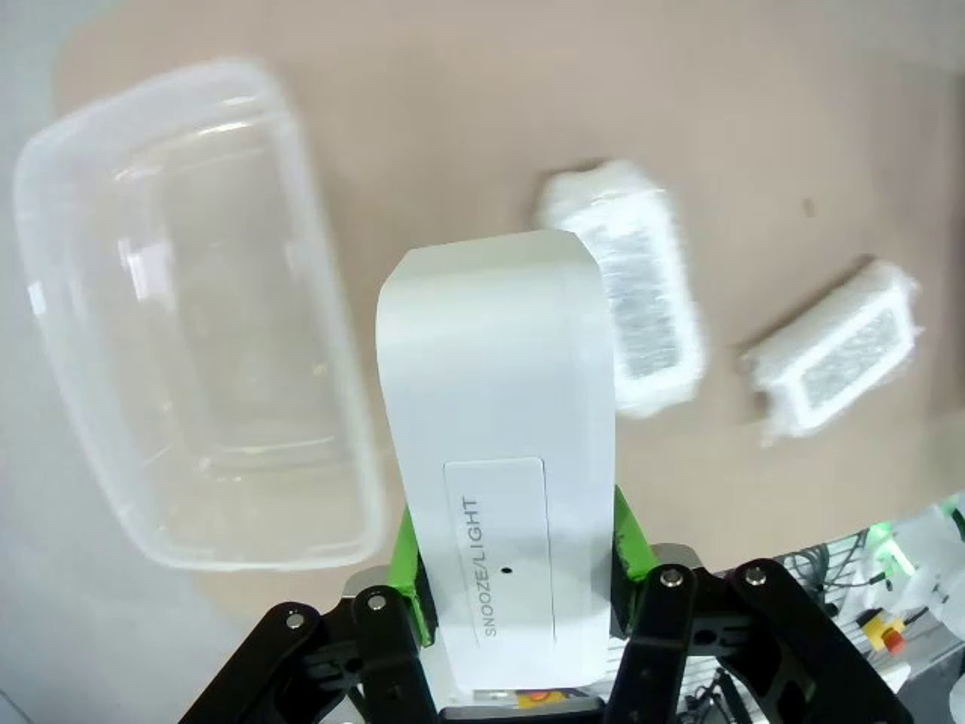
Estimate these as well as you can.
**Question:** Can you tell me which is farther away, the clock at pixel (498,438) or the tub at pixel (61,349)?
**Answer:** Probably the tub.

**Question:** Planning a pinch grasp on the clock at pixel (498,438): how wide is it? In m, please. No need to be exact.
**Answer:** Around 0.04 m, I'd say.

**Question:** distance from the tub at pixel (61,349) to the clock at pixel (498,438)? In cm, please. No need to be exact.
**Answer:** Just about 34 cm.

